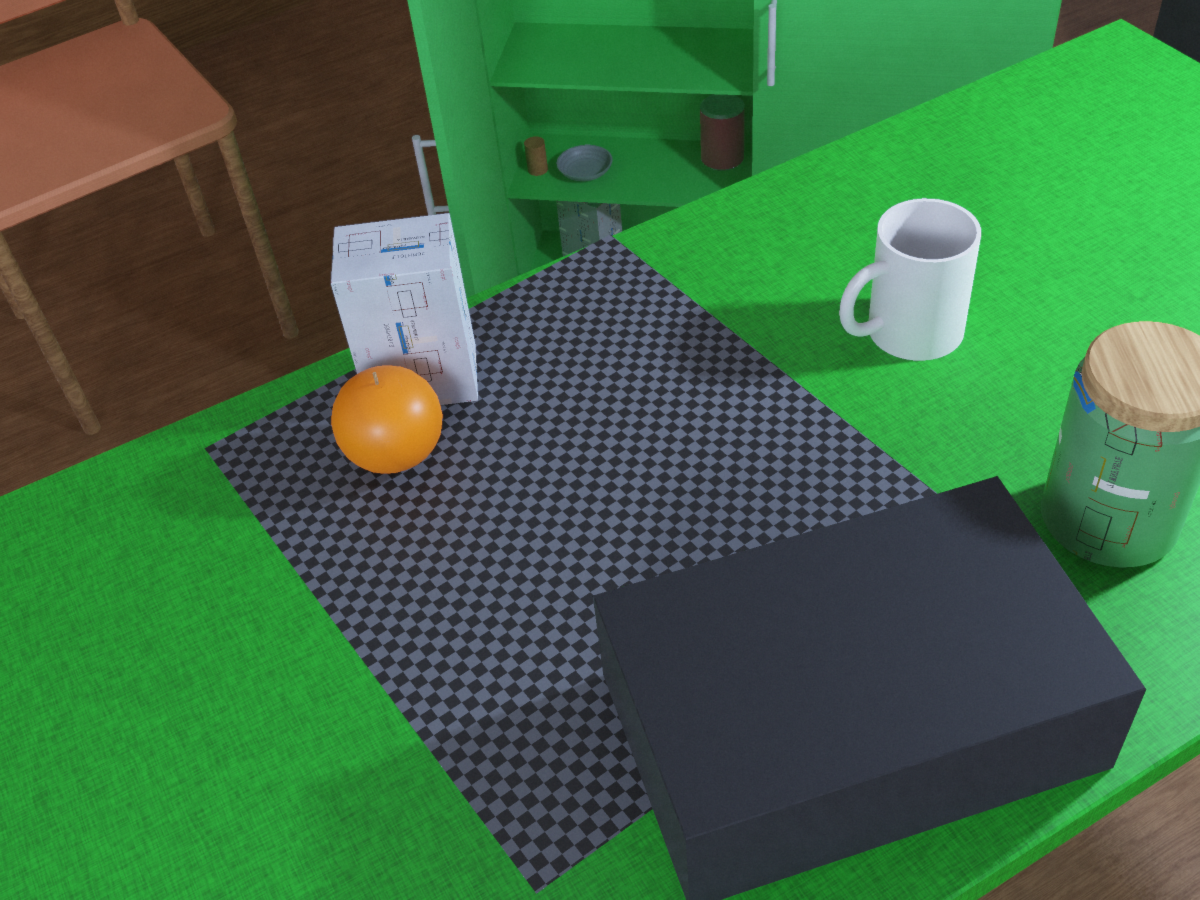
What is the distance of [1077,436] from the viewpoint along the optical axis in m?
0.806

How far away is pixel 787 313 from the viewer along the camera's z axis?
1.046 m

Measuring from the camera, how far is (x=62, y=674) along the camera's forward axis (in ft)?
2.839

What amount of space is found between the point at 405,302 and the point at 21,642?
0.342 m

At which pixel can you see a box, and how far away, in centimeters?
(406,302), 92.8 centimeters

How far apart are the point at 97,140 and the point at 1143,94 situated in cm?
153.7

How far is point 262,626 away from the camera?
0.879m

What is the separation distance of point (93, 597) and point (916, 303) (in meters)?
0.611

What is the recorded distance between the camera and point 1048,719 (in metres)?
0.695

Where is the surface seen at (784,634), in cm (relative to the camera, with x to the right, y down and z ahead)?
(10.3, 10.3, 74.2)

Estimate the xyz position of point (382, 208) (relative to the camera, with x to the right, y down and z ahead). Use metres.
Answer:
(-0.433, -0.481, 2.650)

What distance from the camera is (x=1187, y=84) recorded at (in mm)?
1211

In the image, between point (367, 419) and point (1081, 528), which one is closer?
point (1081, 528)

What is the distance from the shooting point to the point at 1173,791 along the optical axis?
169.6 cm

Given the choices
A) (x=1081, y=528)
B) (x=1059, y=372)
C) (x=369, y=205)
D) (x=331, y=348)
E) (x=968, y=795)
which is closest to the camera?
(x=968, y=795)

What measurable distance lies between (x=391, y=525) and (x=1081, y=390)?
0.462 meters

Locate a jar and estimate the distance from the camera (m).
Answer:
(1127, 446), 0.776 m

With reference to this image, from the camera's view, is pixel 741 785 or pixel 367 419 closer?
pixel 741 785

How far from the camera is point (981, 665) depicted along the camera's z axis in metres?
0.719
